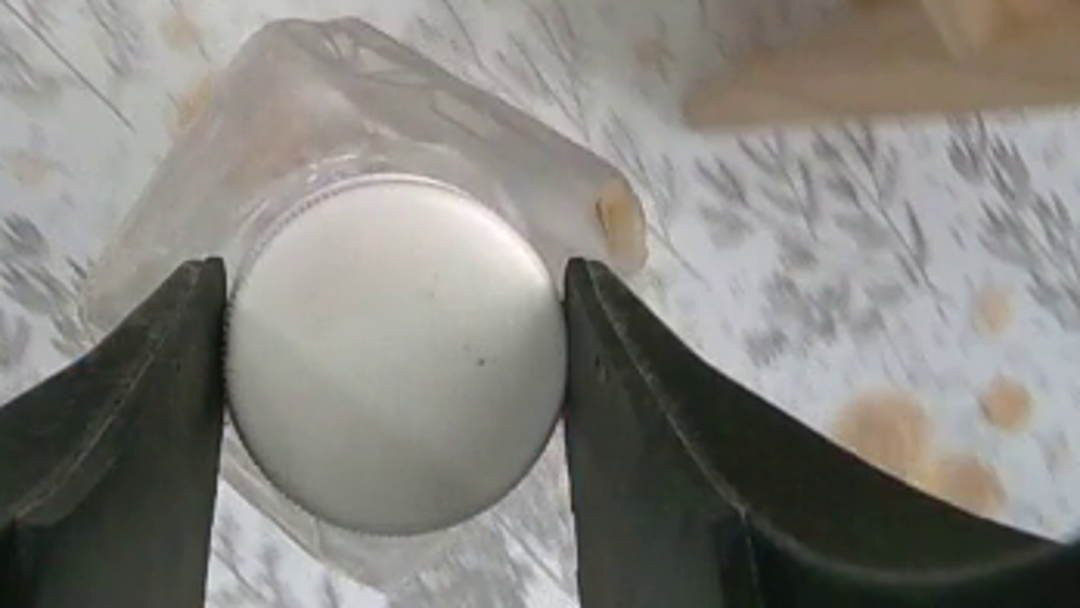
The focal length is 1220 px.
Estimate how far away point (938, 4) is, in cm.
26.7
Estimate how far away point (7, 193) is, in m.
0.450
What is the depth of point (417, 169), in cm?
14.7
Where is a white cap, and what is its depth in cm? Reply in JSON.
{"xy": [398, 342], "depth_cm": 13.9}
